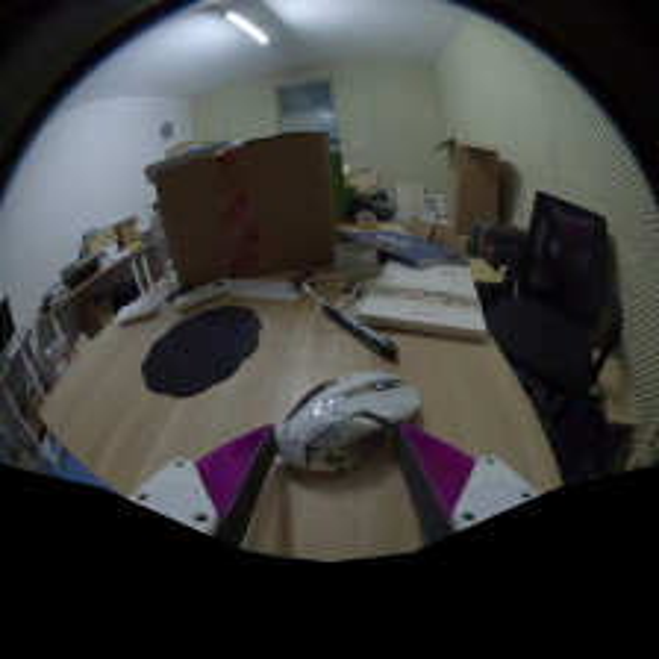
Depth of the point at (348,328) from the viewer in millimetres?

335

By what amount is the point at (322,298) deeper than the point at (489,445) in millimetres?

263

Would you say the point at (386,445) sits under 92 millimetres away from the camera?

no

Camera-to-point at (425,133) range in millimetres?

2672

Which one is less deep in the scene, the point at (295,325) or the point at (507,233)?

point at (295,325)

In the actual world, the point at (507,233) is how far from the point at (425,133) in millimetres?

2614

